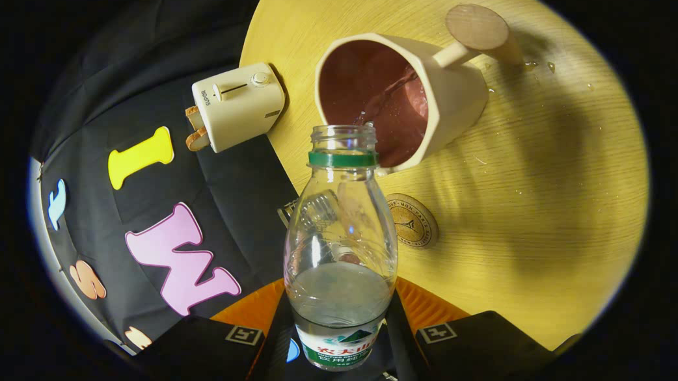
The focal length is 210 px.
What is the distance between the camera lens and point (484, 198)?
0.170m

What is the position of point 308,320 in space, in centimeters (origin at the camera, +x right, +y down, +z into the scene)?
(-1.6, 7.8, 9.1)

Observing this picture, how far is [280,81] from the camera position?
0.361m

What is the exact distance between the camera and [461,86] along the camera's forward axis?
85 millimetres

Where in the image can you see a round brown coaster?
[412, 220]

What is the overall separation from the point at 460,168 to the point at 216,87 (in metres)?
0.375

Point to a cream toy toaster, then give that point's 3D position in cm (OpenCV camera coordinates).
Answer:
(237, 105), at (-17.0, -16.4, 30.1)

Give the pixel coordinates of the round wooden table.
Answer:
(544, 197)

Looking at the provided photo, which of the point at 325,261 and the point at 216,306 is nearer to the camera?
the point at 325,261

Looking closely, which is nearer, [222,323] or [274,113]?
[222,323]

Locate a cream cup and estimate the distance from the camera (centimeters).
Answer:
(403, 95), 16.2 centimeters

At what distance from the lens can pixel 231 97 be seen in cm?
29.3

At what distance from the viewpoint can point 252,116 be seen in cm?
34.0

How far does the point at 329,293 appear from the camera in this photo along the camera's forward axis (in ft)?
0.288

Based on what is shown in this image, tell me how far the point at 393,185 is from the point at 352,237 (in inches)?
7.81

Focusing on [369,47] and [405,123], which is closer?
[369,47]

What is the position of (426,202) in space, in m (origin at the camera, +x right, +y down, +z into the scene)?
(0.104, 0.016, 0.239)

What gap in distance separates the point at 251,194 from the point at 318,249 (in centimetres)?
57.8

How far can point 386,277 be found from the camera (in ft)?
0.311

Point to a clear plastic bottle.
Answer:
[340, 255]

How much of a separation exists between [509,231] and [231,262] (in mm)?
653

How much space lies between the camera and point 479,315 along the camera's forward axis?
0.067 metres
